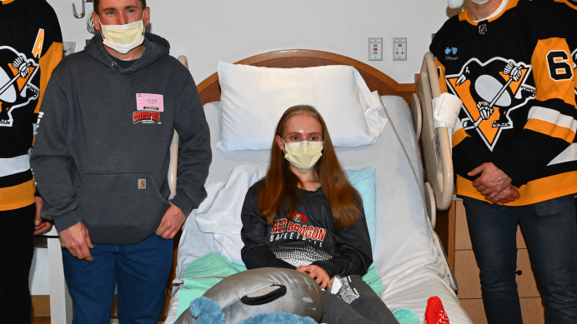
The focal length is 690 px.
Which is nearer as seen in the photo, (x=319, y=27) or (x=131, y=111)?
(x=131, y=111)

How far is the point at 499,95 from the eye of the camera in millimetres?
2249

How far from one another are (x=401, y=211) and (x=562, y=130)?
0.65 metres

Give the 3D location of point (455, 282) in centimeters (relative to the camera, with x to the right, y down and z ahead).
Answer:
(63, 46, 263)

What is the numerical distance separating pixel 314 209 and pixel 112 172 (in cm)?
65

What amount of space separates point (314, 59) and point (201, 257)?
49.2 inches

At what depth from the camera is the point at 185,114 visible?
2190mm

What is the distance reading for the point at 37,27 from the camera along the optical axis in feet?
7.27

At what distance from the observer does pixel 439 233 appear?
2.94 meters

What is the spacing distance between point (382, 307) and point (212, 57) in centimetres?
171

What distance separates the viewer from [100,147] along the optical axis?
2046mm

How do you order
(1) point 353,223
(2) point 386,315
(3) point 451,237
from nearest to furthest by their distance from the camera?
(2) point 386,315, (1) point 353,223, (3) point 451,237

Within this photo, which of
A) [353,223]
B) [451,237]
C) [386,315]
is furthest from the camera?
[451,237]

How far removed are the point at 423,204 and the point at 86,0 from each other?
1.79 meters

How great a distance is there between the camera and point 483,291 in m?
2.37

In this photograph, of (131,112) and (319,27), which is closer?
(131,112)

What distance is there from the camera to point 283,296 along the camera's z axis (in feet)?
5.38

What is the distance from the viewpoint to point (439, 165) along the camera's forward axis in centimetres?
238

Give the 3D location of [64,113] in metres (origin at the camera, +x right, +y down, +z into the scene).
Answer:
(-0.67, -0.14, 2.05)

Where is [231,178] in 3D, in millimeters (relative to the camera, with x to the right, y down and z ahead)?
(-214, 62, 2584)

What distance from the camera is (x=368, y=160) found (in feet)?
9.07

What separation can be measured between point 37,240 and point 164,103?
1151mm

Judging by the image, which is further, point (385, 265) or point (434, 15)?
point (434, 15)
